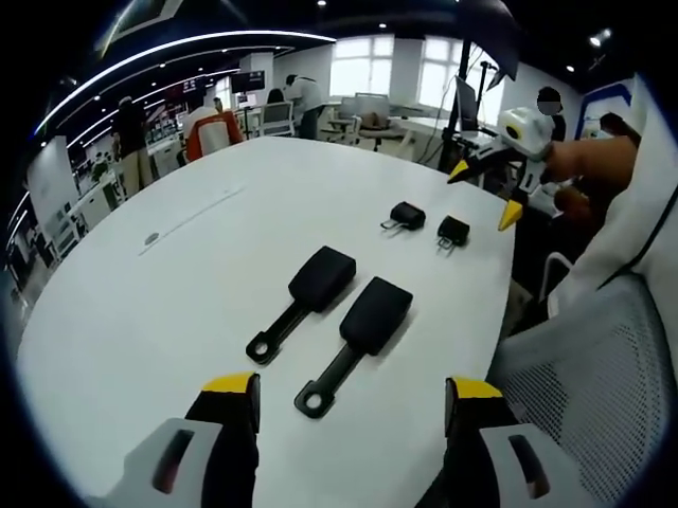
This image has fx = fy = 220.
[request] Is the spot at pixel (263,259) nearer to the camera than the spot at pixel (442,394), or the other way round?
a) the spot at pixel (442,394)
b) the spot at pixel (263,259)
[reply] a) the spot at pixel (442,394)
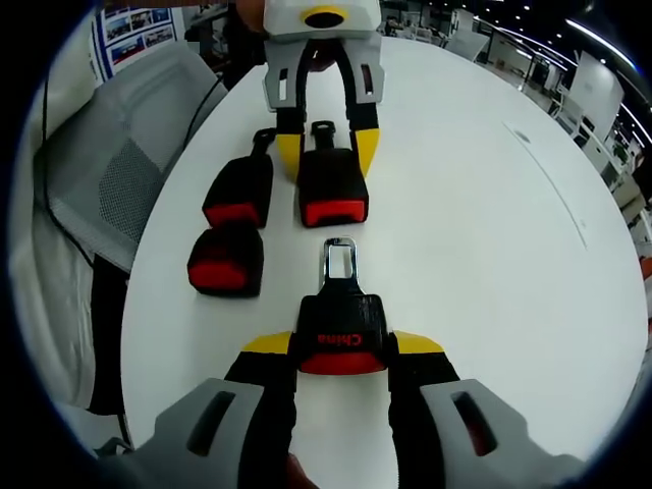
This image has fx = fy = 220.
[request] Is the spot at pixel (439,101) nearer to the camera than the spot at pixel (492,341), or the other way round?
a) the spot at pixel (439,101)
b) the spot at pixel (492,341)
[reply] b) the spot at pixel (492,341)
